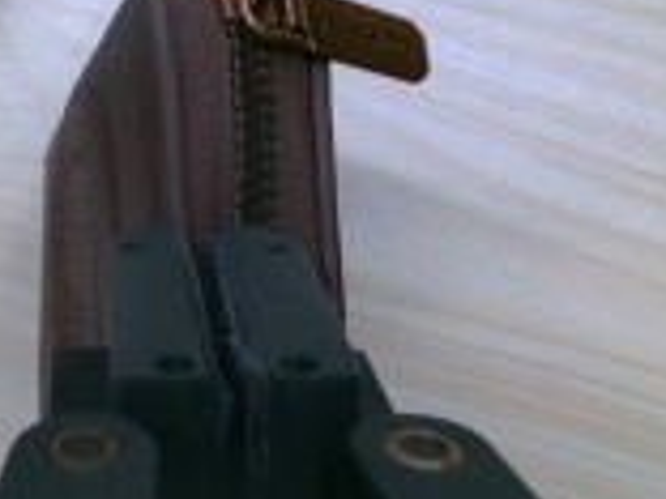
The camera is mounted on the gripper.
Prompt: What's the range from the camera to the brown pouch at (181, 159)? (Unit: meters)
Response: 0.135

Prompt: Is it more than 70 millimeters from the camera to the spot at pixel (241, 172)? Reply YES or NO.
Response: YES.

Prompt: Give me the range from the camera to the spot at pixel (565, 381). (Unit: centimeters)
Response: 23.6

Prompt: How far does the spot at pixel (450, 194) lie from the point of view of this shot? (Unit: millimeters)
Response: 229

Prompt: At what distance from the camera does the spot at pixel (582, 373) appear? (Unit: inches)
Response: 9.3

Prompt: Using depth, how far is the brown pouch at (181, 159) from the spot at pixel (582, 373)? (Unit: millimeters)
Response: 134

